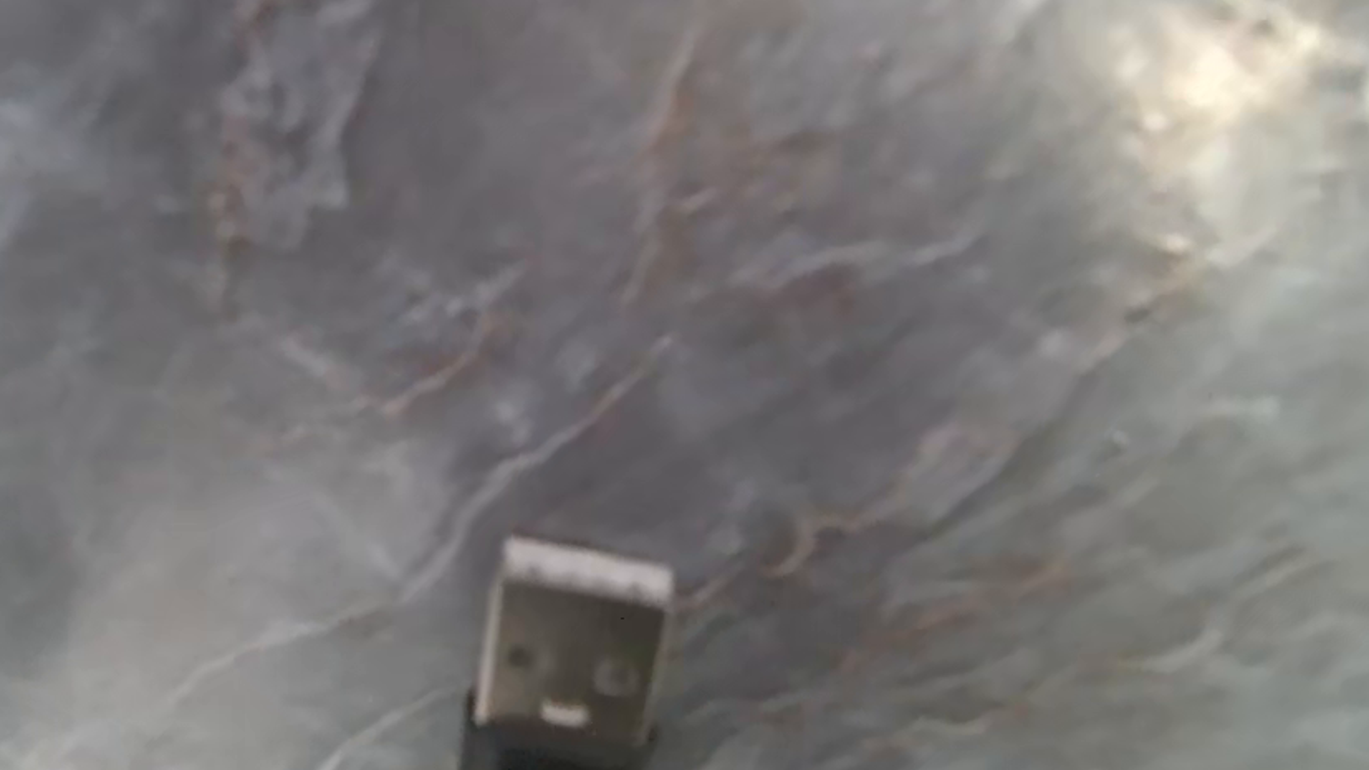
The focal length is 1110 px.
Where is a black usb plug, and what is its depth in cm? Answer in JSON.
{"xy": [562, 712], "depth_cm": 8.3}
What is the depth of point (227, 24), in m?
0.063
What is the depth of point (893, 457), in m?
0.070
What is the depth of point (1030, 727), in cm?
7.9
